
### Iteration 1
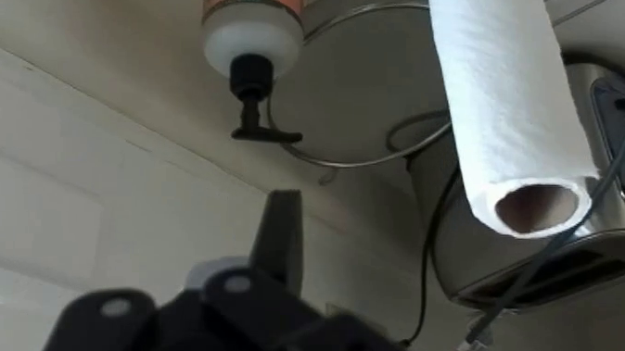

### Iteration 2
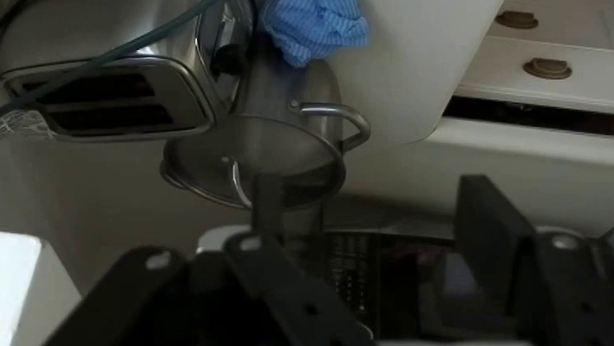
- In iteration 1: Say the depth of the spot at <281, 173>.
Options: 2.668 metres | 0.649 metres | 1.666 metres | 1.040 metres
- 0.649 metres
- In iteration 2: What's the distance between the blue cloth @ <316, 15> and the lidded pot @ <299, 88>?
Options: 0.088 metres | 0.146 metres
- 0.088 metres
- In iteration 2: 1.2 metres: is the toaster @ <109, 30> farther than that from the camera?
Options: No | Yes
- No
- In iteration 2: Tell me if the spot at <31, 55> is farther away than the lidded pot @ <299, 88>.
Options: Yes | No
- No
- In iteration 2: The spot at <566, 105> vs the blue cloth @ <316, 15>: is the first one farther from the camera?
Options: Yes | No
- Yes
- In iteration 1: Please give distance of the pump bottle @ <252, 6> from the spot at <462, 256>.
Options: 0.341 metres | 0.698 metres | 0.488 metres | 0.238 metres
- 0.341 metres
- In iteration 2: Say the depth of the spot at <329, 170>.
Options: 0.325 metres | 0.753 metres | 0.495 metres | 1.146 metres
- 0.753 metres
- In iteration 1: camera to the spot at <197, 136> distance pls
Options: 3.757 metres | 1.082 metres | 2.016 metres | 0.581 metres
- 0.581 metres
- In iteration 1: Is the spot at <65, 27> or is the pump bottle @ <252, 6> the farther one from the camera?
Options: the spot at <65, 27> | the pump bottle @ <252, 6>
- the spot at <65, 27>
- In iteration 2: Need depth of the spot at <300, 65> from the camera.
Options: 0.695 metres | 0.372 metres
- 0.695 metres
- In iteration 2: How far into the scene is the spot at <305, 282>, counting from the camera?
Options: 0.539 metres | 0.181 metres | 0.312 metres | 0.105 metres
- 0.105 metres
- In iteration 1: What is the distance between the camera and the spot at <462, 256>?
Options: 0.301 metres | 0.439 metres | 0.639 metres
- 0.639 metres
